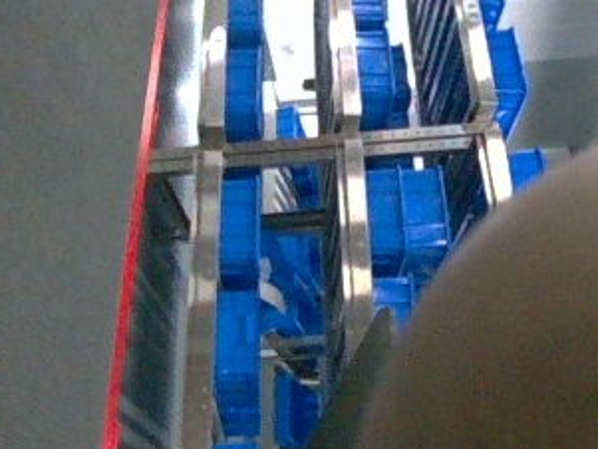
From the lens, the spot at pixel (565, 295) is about 2.9 inches away.
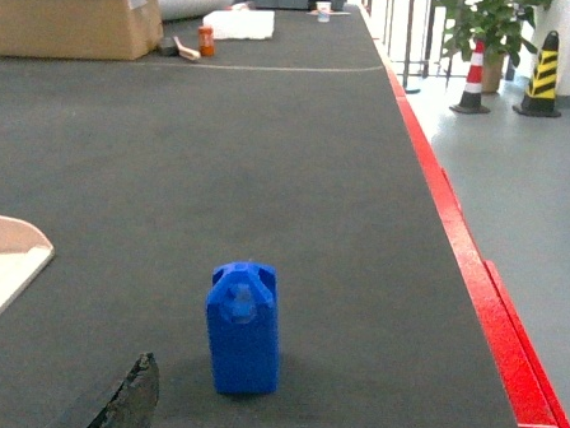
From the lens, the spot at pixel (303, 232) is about 23.4 inches away.
